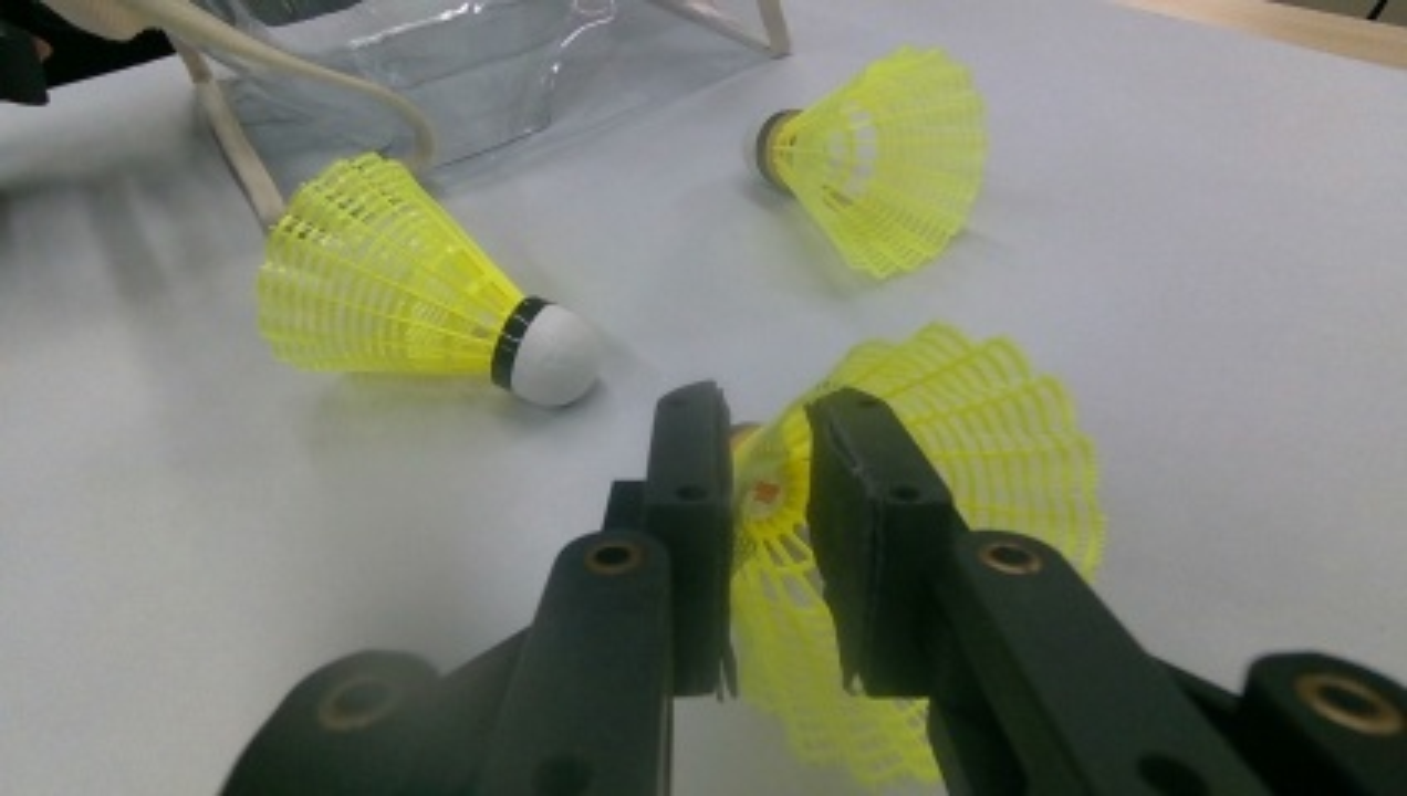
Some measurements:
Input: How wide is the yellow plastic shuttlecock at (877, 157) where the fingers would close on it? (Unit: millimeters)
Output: approx. 59 millimetres
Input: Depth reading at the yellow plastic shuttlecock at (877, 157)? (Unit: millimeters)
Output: approx. 237 millimetres
